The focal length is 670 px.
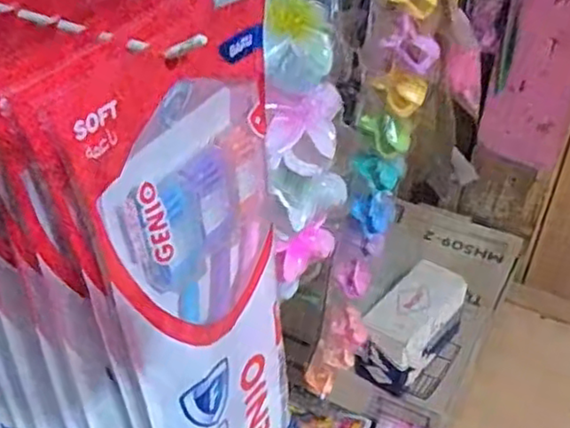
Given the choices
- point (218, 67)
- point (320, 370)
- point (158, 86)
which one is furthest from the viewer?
point (320, 370)

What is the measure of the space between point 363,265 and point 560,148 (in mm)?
387

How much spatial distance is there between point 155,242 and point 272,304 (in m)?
0.095

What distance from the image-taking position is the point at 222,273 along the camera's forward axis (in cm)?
27.2

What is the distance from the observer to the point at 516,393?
772 millimetres

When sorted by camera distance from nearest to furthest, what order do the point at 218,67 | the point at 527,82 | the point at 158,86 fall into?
the point at 158,86 < the point at 218,67 < the point at 527,82

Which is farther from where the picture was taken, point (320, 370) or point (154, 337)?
point (320, 370)

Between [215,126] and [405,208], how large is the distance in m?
0.625

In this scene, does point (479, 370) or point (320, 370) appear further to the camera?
point (479, 370)

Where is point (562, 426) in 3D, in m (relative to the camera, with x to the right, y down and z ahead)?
(0.309, 0.237, 0.749)

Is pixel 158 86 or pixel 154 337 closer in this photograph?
pixel 158 86

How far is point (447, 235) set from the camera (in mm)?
824

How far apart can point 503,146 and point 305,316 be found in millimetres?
338

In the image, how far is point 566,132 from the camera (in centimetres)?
78.6

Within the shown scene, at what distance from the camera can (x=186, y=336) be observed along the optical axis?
256mm

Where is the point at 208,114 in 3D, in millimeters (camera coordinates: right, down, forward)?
(-29, -37, 253)

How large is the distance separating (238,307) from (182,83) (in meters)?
0.102

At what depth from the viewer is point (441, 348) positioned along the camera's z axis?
0.667 m

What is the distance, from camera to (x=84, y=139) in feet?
0.632

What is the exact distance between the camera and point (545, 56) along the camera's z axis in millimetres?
733

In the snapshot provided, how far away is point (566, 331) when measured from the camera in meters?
0.851

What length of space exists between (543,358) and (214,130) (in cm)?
69.3

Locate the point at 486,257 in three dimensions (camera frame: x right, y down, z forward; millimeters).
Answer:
(236, 51, 794)
